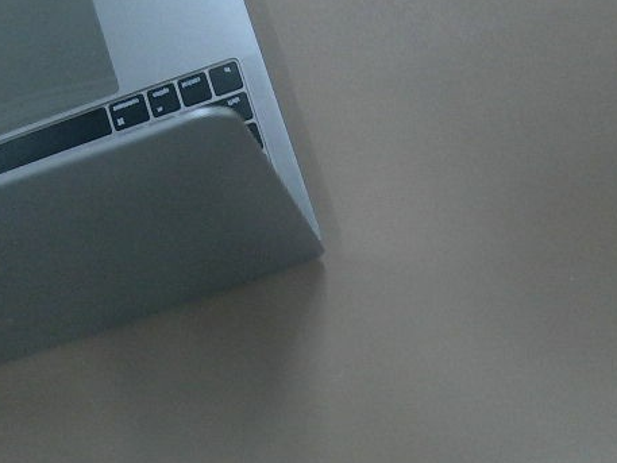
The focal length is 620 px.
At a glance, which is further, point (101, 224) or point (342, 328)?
point (342, 328)

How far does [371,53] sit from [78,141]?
0.584 feet

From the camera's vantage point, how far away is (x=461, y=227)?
0.354 meters

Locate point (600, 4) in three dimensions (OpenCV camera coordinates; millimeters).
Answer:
(164, -128, 354)

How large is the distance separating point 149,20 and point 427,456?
0.975 feet

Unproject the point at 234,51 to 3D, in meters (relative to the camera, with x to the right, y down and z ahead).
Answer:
(-0.043, -0.103, 0.362)

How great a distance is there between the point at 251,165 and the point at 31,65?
0.247 m

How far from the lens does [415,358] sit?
35.2 centimetres

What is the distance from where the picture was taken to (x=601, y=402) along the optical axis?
0.342 m

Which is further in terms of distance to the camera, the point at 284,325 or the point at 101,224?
the point at 284,325

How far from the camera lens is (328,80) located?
14.37 inches

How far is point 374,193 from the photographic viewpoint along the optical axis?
359 mm

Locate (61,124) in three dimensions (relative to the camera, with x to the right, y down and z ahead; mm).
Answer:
(-145, -62, 368)

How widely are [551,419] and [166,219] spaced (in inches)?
9.84

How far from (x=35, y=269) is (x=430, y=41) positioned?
0.819 feet

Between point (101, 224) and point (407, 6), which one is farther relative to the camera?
point (407, 6)

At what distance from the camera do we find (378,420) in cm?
35.2

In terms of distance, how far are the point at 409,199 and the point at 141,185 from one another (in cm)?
20.8

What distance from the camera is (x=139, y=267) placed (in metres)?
0.261

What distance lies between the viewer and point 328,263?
359mm

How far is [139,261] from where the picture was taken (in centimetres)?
25.0
